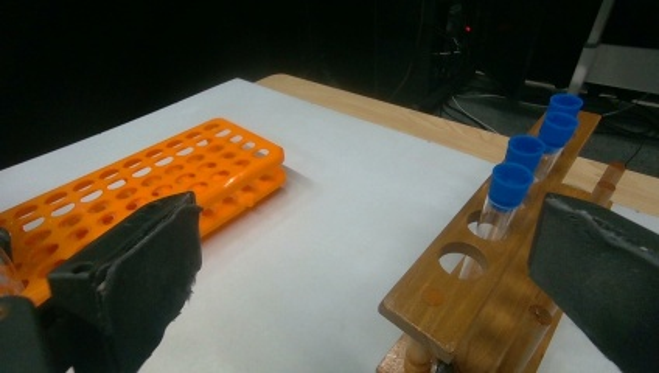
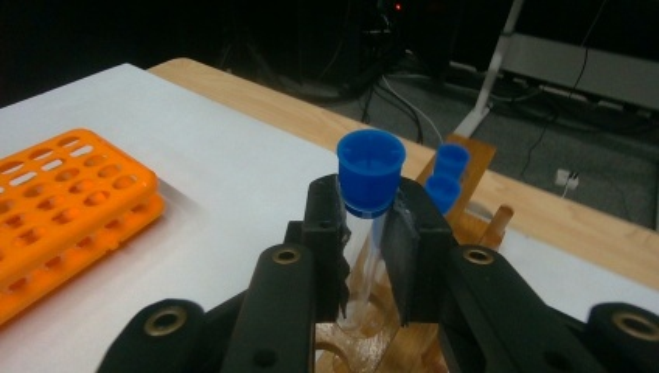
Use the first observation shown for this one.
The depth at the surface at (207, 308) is 25.0 centimeters.
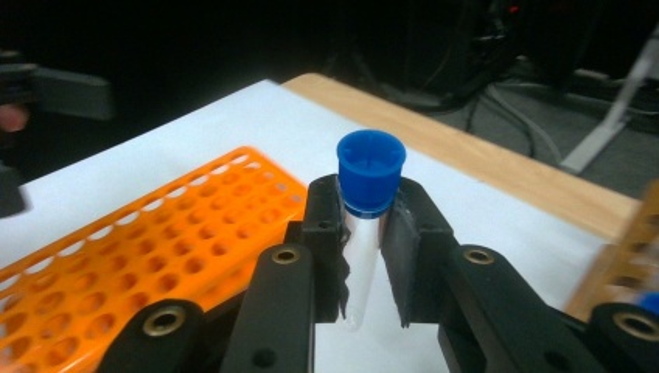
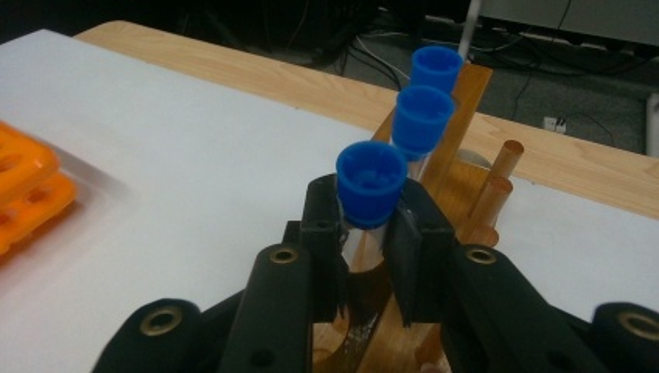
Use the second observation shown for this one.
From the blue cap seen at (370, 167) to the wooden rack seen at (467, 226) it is 23.6 centimeters.
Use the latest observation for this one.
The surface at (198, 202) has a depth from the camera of 23.6 centimeters.
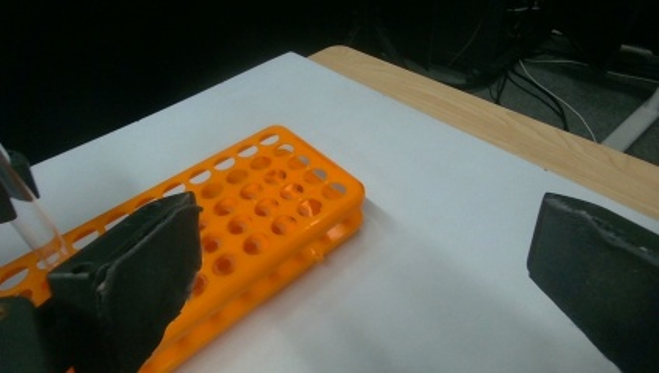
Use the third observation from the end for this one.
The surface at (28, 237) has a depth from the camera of 35.0 centimeters.
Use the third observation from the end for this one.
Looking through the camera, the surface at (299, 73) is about 146.4 centimeters away.
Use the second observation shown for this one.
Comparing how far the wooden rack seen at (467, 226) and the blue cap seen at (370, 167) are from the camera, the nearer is the blue cap.
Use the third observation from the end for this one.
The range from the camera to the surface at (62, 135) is 82.7 centimeters.
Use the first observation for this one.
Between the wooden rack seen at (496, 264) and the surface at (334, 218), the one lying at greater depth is the surface at (334, 218).
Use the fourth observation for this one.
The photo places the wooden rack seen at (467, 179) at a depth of 22.4 centimeters.
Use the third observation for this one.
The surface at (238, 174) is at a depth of 32.1 centimeters.
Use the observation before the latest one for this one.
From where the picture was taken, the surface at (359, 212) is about 7.8 centimeters away.
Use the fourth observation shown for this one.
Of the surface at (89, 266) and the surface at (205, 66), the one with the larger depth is the surface at (205, 66).
